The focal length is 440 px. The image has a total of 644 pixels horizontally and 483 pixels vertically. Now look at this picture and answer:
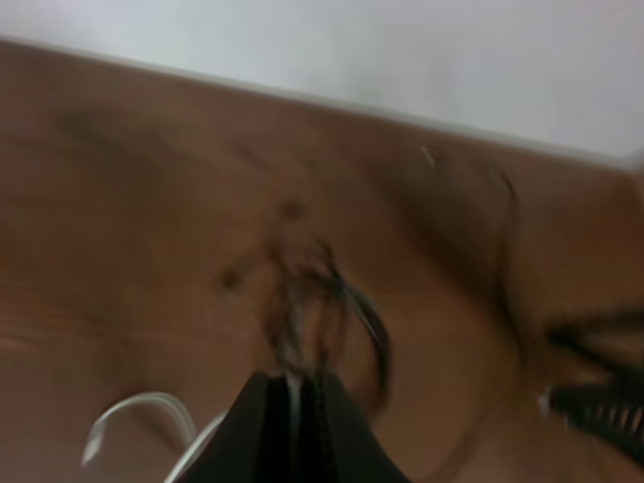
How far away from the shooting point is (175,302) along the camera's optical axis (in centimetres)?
45.2

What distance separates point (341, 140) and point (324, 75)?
0.10 m

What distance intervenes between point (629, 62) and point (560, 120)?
0.425 feet

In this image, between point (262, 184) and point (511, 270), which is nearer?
point (262, 184)

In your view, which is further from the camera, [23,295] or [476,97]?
[476,97]

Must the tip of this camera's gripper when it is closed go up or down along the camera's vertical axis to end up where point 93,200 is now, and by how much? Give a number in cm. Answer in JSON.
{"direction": "up", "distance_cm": 7.8}

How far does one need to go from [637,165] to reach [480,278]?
58.6 centimetres

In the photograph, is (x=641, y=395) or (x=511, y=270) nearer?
(x=641, y=395)

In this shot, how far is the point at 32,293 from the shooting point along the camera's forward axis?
394 mm

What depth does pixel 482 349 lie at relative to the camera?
61.5 centimetres

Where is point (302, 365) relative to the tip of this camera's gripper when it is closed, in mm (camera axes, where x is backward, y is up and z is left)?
(-393, -105, 16)

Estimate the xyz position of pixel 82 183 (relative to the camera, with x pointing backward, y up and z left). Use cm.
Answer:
(-45.5, 6.3, 25.9)

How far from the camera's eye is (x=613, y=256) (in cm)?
84.8

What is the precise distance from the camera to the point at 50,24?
1.507 feet

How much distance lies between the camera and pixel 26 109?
0.46 metres

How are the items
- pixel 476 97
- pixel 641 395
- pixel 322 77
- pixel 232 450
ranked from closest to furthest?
pixel 232 450 → pixel 641 395 → pixel 322 77 → pixel 476 97

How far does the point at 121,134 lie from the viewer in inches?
19.57

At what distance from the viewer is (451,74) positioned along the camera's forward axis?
2.059 ft

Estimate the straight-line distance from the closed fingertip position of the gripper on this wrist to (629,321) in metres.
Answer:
0.29

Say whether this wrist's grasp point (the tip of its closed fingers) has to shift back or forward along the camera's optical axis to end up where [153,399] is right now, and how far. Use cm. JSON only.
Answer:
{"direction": "forward", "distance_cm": 31.3}

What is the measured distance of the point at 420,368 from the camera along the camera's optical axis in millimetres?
558

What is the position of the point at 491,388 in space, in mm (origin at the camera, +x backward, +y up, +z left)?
(-596, -197, -226)

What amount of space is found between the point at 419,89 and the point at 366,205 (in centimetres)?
19.2

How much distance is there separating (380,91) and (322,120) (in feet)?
0.30

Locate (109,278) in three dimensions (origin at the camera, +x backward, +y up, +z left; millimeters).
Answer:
(-431, -38, 217)

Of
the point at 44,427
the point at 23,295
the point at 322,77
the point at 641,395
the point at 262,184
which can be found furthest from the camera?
the point at 322,77

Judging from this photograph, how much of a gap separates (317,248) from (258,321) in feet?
0.41
